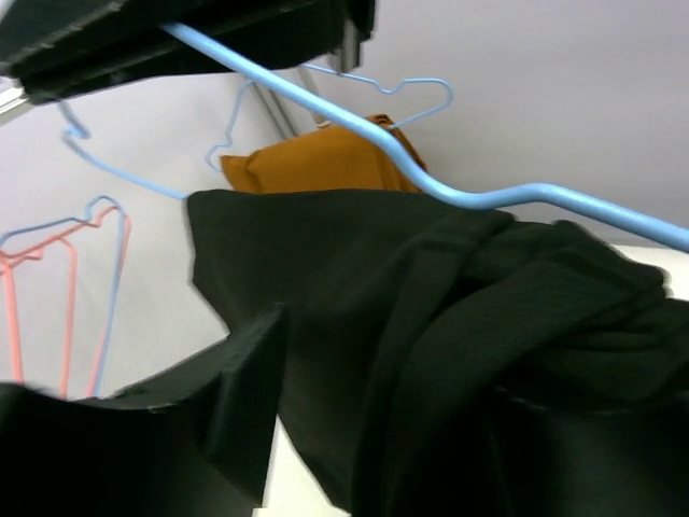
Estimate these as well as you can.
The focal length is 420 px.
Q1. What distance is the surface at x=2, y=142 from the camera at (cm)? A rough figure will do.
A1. Somewhere near 49 cm.

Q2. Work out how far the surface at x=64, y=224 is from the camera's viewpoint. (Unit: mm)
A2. 552 mm.

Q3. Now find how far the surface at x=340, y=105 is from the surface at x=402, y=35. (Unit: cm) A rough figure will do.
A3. That's roughly 17 cm.

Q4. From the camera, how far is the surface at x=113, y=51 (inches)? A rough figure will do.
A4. The surface at x=113, y=51 sits about 4 in away.

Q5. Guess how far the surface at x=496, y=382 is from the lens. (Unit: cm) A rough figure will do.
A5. I'd say 8 cm.

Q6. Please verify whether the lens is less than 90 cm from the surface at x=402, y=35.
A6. Yep.

